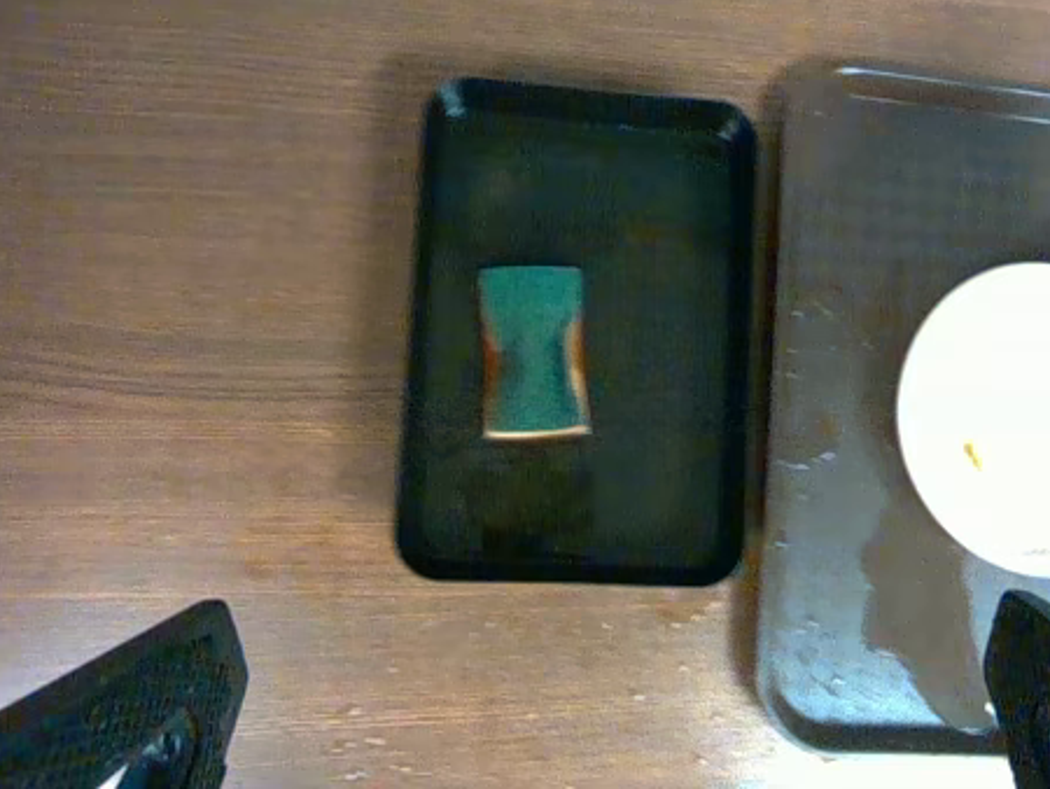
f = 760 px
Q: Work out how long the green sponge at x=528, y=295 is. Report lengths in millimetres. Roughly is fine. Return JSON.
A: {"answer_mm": 95}
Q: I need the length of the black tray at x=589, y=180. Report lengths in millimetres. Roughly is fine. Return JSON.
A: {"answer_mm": 281}
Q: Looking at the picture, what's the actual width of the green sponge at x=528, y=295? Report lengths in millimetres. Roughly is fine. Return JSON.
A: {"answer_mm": 54}
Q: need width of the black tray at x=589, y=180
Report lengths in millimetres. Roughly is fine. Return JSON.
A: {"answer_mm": 200}
